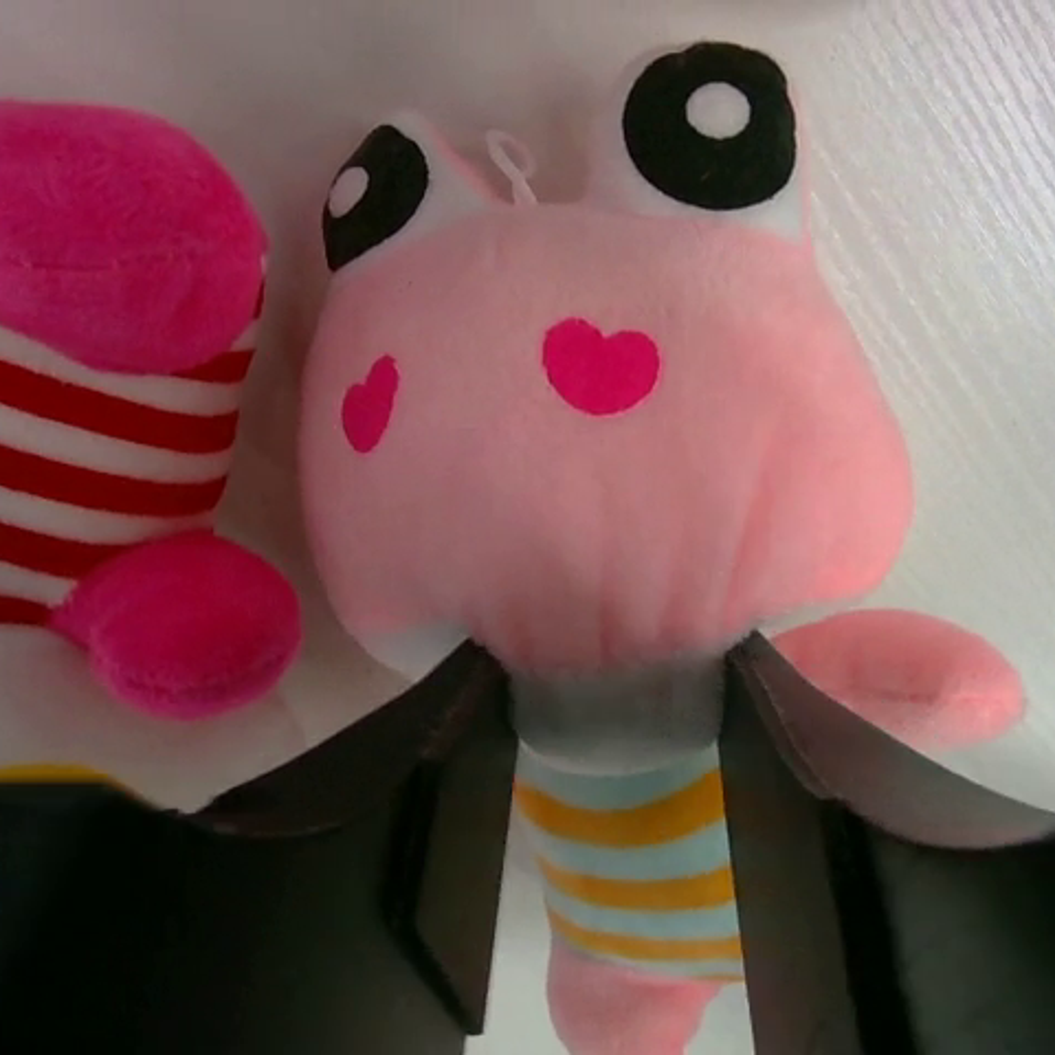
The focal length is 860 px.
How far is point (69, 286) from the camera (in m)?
0.108
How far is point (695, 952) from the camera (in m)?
0.159
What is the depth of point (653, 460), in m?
0.119
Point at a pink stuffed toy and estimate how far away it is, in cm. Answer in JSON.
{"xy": [80, 251], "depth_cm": 10.7}
